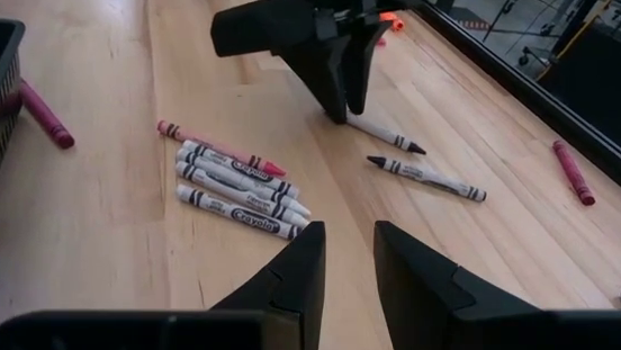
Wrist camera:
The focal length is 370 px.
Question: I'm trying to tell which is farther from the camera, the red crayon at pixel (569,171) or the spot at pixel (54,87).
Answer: the red crayon at pixel (569,171)

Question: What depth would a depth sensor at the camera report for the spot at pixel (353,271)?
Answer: 0.201 m

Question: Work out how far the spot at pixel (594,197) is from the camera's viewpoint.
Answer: 0.306 m

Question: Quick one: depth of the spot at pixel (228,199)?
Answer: 0.218 m

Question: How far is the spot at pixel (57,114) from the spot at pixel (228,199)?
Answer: 0.135 m

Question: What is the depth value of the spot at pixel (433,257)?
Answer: 0.079 m

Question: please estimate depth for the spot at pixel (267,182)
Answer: 0.228 m

